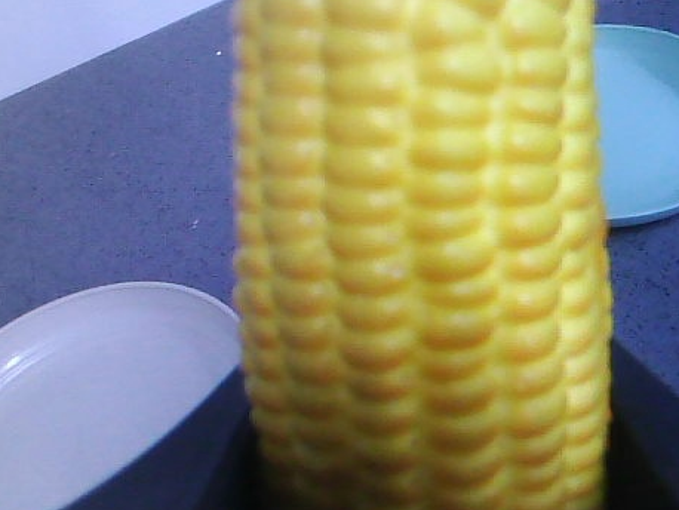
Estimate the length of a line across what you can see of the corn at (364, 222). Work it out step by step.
Physical size ≈ 4.2 cm
Edge pixels: (237, 222), (602, 222)
Size in the image = 602 - 237 = 365 px
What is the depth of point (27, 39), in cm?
63.8
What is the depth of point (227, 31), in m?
0.683
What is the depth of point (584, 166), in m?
0.082
